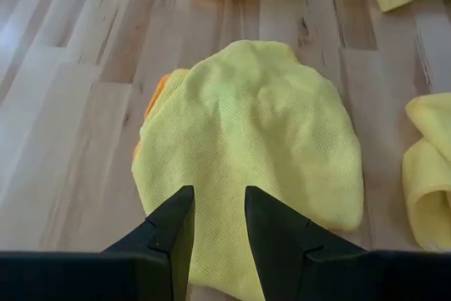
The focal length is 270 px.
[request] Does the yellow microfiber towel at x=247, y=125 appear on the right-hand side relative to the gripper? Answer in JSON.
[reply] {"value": true}
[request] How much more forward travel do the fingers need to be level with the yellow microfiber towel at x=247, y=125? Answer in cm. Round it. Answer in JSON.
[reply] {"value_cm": 10}
